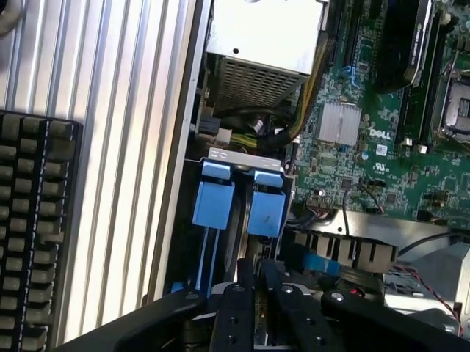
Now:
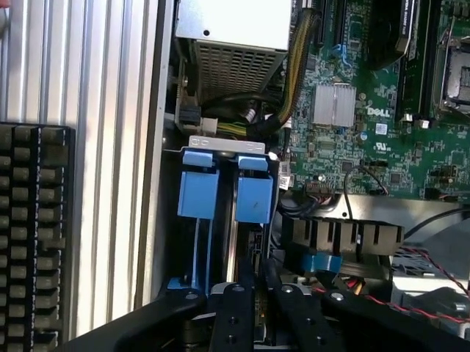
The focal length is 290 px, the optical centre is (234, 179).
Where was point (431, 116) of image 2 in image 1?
[429, 142]
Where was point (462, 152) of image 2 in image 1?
[454, 178]
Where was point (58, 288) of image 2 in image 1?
[52, 283]
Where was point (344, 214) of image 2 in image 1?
[340, 229]
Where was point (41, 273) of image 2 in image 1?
[37, 267]
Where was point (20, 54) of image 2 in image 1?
[33, 44]
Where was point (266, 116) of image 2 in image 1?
[276, 130]
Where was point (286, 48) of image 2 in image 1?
[309, 72]
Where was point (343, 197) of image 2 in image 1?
[341, 213]
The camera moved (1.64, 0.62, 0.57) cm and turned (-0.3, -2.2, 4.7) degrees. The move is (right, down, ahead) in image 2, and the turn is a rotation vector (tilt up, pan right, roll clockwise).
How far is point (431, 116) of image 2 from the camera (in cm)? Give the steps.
Same point in image 1: (429, 142)
Lens distortion: small
With the camera's turn undone = (429, 142) rotated by (0.3, 2.2, -4.7) degrees = (442, 123)
Disparity in x = 442 - 431 = 11 px
Pixels from centre = 442 - 234 = 208 px
Depth = (focal length * move right - pixels from centre * move ahead) / disparity = (290 * 1.64 - 208 * 0.57) / 11 = (475.6 - 118.56) / 11 = 357.04 / 11 = 32.5 cm
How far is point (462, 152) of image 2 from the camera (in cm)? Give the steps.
Same point in image 1: (454, 178)
Lens distortion: small
With the camera's turn undone = (454, 178) rotated by (0.3, 2.2, -4.7) degrees = (471, 157)
Disparity in x = 471 - 462 = 9 px, too small to triangulate
Estimated depth ≈ 33.1 cm
